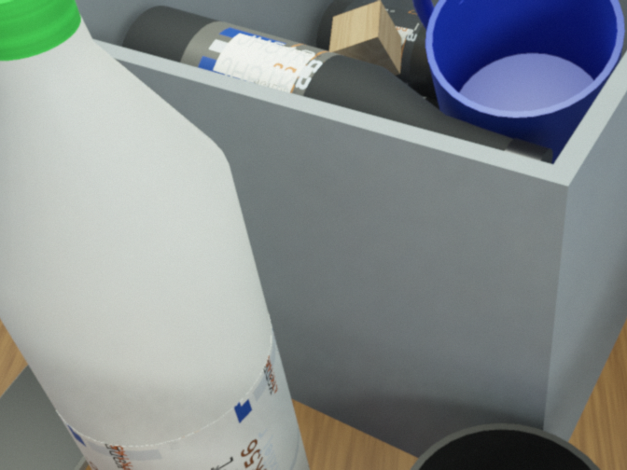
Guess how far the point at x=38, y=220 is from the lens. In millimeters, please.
237

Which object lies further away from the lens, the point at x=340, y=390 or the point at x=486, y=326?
point at x=340, y=390

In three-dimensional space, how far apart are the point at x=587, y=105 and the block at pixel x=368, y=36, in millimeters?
208

